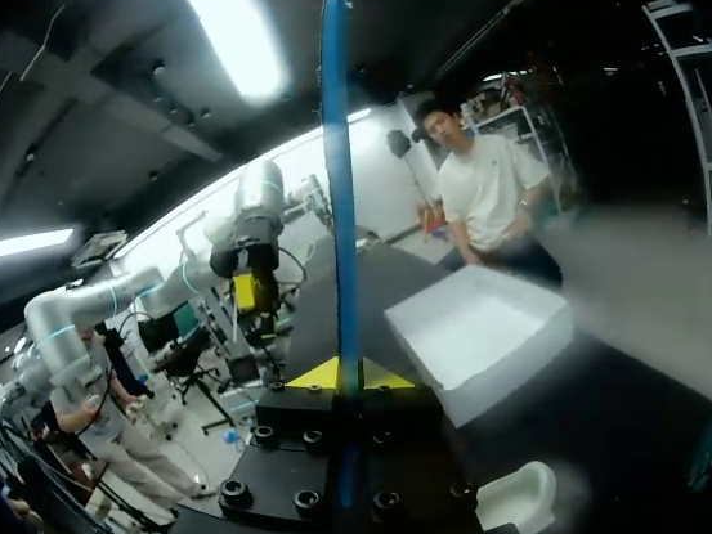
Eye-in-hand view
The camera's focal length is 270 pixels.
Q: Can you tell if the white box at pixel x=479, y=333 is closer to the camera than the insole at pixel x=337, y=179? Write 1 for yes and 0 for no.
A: 0
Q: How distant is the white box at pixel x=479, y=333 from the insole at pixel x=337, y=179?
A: About 0.61 meters.
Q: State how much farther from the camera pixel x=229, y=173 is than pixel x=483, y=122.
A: About 1.32 meters.
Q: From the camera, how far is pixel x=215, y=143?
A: About 3.96 meters.
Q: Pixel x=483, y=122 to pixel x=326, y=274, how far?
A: About 3.05 meters.
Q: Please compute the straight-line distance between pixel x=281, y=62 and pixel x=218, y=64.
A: About 1.03 meters.
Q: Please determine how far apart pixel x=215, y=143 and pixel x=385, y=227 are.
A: About 3.44 meters.
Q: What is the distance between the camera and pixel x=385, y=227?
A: About 4.86 meters.
